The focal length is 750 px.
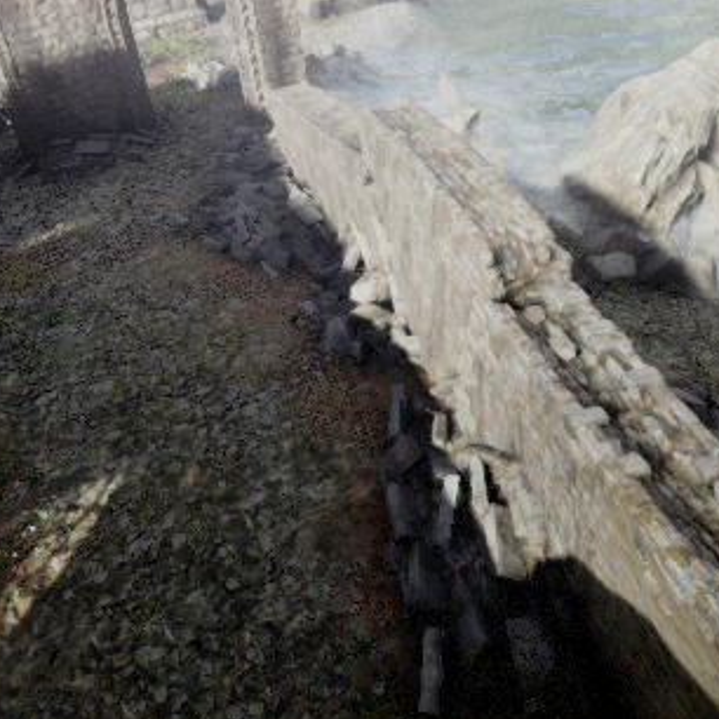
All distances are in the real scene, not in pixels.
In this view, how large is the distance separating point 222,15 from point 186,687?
87.7ft

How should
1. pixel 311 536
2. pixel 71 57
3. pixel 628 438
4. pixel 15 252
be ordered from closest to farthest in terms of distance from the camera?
pixel 628 438
pixel 311 536
pixel 15 252
pixel 71 57

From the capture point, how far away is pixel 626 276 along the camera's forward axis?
515 inches

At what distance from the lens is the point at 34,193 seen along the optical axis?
1666cm

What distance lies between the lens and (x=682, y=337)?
11566 mm

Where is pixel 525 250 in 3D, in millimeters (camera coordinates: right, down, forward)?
(1662, -1142, 7698)

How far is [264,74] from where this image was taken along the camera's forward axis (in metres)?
18.8

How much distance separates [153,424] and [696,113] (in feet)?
40.9

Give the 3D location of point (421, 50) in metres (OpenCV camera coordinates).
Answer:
(2.43, -12.16, 28.41)

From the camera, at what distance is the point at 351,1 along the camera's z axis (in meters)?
29.4

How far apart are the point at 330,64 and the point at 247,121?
278 inches

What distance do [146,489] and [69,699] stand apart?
2.45m

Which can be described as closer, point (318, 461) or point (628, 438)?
point (628, 438)

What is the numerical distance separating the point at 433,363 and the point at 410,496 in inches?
83.2

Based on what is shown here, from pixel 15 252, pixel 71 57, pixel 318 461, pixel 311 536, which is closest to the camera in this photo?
pixel 311 536

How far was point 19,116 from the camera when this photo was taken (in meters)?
17.0

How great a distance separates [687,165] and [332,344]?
29.8 ft

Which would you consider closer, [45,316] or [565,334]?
[565,334]

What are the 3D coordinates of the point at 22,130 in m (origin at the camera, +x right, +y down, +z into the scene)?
(-8.33, -5.66, 17.40)

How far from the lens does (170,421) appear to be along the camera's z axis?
997 centimetres

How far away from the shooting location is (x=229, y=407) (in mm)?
10009

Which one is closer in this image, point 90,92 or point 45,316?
point 45,316

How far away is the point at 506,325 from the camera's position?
6.63m
